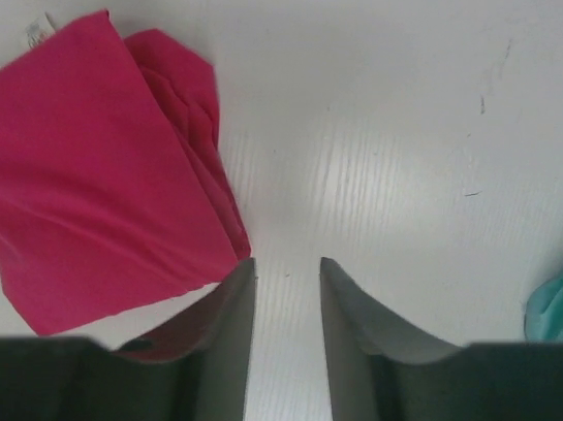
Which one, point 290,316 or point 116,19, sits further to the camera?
point 290,316

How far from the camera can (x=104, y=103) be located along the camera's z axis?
241 millimetres

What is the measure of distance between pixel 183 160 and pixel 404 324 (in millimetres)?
206

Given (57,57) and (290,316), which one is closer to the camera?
(57,57)

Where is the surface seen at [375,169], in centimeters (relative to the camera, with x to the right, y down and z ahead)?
(7.2, -3.1, 30.7)

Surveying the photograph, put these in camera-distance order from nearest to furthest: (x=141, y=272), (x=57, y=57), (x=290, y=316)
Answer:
(x=57, y=57) → (x=141, y=272) → (x=290, y=316)

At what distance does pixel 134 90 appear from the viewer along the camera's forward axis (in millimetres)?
238

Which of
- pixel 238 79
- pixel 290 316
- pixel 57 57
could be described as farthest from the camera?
pixel 290 316

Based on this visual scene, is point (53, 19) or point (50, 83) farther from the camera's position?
point (53, 19)

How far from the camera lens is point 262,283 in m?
0.33

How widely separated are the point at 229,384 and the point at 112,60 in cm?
21.2

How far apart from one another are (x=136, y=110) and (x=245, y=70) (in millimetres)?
90

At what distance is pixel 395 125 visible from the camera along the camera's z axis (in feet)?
0.98

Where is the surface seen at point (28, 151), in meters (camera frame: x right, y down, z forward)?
(-0.156, -0.037, 0.251)

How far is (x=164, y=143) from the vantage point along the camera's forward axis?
25.4 cm

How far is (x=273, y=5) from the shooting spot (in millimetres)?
286

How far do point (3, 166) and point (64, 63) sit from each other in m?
0.08

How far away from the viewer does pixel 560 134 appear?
0.30 metres

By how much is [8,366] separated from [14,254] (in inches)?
11.24

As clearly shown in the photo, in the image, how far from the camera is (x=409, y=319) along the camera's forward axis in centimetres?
33.2

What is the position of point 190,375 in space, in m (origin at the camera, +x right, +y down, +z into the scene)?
(-0.012, 0.022, 0.052)

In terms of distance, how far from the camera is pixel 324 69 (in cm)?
29.3

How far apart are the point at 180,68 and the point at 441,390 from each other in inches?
11.02
